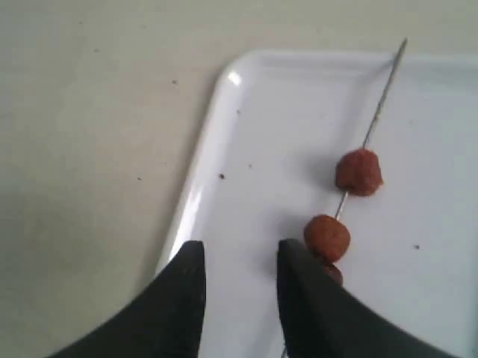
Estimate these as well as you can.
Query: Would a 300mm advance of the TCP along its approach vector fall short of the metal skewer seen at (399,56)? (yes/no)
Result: no
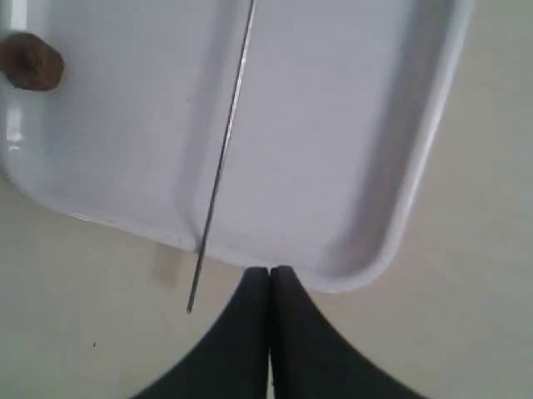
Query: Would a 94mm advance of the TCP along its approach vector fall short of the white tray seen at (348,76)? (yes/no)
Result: no
